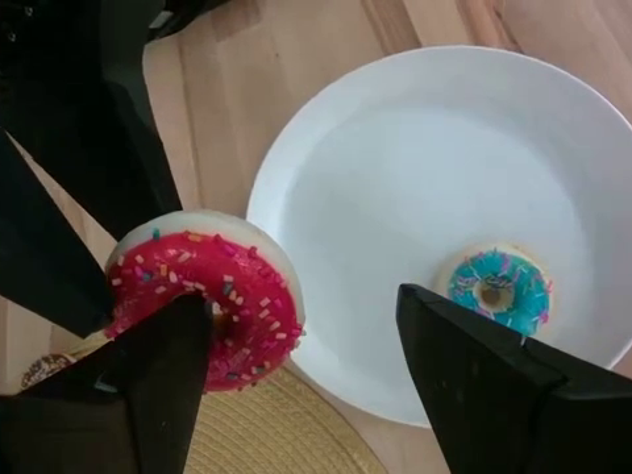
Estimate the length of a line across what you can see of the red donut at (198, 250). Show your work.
Real size ≈ 4.7 cm
Edge pixels: (116, 246), (296, 343)
Size in pixels = √((296 - 116)² + (343 - 246)²) = 204 px
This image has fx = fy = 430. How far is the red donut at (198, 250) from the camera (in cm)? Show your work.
Depth = focal length · real size / size in pixels = 430 · 4.7 / 204 = 9.9 cm
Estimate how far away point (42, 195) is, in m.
0.083
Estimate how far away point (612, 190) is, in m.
0.196
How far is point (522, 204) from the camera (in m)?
0.217
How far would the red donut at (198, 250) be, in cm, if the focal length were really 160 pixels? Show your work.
Depth = focal length · real size / size in pixels = 160 · 4.7 / 204 = 3.7 cm
